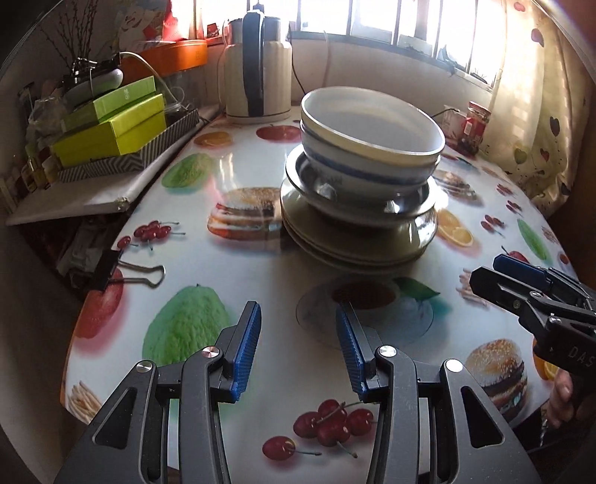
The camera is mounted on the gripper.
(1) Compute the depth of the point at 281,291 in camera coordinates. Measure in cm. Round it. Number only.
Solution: 17
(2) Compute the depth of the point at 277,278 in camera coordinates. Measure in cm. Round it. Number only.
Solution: 18
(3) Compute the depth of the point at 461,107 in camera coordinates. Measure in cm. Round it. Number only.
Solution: 50
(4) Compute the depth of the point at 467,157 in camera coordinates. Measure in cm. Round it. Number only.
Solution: 40
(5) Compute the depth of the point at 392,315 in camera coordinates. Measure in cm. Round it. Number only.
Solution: 16
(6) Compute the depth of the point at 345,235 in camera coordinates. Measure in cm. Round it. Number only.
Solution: 17
